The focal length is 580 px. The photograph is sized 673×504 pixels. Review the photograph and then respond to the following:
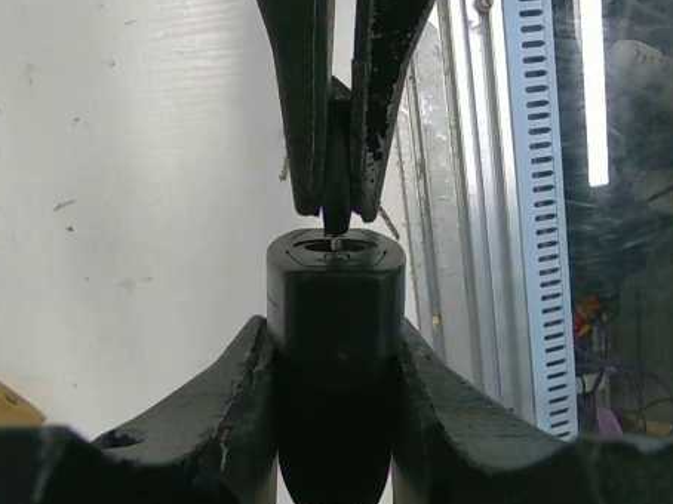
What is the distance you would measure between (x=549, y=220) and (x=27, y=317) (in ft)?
1.276

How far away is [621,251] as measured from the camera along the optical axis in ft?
1.538

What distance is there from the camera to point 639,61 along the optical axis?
0.446 m

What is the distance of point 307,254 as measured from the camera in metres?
0.113

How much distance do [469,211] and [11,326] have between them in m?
0.336

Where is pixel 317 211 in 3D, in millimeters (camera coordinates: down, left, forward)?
(-8, 4, 118)

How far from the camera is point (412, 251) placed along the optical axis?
438 mm

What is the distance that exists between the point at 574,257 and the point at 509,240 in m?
0.059

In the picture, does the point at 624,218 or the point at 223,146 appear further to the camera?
the point at 624,218

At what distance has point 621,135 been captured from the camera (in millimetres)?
453

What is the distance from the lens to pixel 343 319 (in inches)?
4.04

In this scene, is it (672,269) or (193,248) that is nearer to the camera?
(193,248)

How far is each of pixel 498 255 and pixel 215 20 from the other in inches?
10.50

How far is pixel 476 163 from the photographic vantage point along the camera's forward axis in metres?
0.436

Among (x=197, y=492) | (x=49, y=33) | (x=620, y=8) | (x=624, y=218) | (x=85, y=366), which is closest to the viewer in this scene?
(x=197, y=492)

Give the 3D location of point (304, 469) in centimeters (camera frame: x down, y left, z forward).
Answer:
(4.1, 0.6, 10.9)

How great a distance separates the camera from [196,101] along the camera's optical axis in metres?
0.393

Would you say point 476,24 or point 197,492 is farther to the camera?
point 476,24

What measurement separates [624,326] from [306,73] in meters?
0.467

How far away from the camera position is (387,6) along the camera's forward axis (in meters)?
0.086

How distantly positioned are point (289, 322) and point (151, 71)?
0.331m

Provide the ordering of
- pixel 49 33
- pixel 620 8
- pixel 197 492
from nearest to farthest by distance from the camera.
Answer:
1. pixel 197 492
2. pixel 49 33
3. pixel 620 8

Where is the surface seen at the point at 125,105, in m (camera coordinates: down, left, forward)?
(-0.097, 0.140, 0.386)
